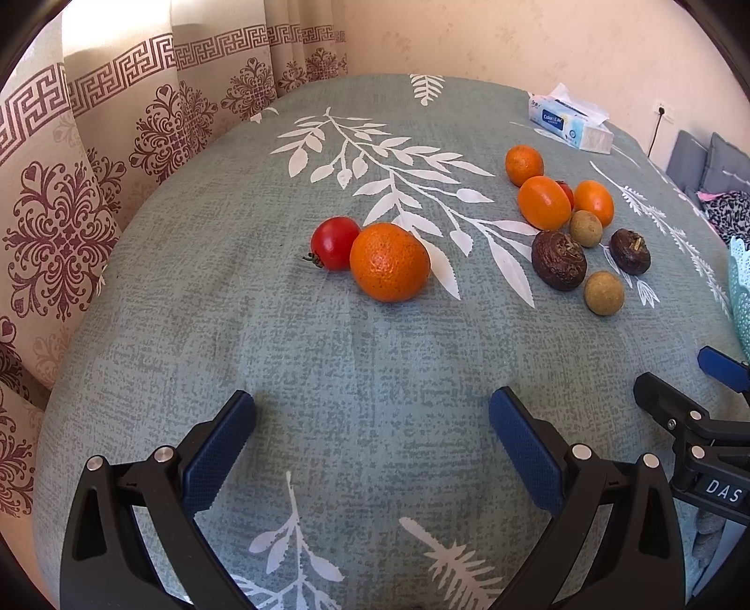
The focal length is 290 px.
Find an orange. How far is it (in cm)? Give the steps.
Position in the image: (389, 263)
Edges: (356, 238), (421, 289)
Span in pixels = √((421 − 356)² + (289 − 238)²) = 83 px
Actual span ≈ 3.7 cm
Distance = focal length × actual span ÷ span in pixels = 290 × 3.7 ÷ 83 = 12.9 cm
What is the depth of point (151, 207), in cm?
17.1
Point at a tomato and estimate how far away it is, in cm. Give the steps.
Position in the image: (332, 240)
Edges: (325, 268), (340, 216)
Span in pixels = √((340 − 325)² + (268 − 216)²) = 54 px
Actual span ≈ 2.8 cm
Distance = focal length × actual span ÷ span in pixels = 290 × 2.8 ÷ 54 = 15.0 cm
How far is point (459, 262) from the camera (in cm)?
15.9
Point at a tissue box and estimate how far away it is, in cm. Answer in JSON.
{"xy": [551, 113], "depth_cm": 29.5}
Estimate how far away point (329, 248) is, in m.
0.140
